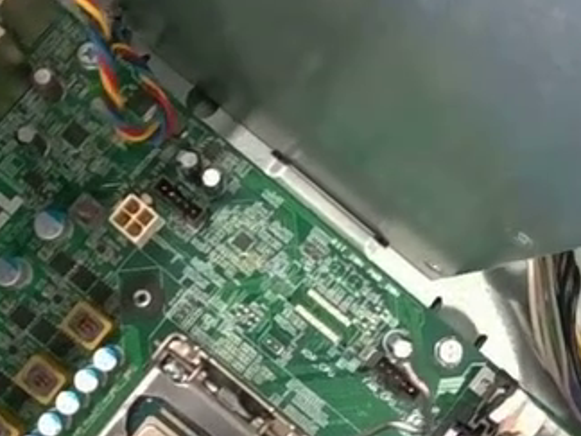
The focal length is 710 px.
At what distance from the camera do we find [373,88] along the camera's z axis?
13.3 cm

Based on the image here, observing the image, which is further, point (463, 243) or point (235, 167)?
point (235, 167)

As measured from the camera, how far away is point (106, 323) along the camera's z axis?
0.189m

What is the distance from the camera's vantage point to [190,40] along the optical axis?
0.612 feet

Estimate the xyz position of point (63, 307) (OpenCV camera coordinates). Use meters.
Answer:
(-0.064, 0.025, 0.197)

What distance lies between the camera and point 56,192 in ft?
0.662

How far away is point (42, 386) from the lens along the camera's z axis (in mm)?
185

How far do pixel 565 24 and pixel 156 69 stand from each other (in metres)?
0.158

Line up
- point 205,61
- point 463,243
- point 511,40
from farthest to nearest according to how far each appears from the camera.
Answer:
point 205,61, point 463,243, point 511,40

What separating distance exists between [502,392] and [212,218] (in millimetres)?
95

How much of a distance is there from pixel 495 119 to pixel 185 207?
105 millimetres

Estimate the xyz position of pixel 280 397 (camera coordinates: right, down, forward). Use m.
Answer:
(-0.003, 0.051, 0.198)

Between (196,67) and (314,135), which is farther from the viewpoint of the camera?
(196,67)

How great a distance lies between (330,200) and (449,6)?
0.120 m

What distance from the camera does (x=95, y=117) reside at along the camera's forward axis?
0.677ft

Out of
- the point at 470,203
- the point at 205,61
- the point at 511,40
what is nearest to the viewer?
the point at 511,40

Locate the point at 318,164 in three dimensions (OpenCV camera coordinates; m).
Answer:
(0.008, -0.015, 0.202)

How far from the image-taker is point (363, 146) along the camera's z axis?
0.535 feet

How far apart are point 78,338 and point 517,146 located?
12.7cm

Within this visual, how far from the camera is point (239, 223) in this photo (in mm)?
205

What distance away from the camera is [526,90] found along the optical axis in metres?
0.099

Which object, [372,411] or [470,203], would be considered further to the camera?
[372,411]

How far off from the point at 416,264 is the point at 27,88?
124mm
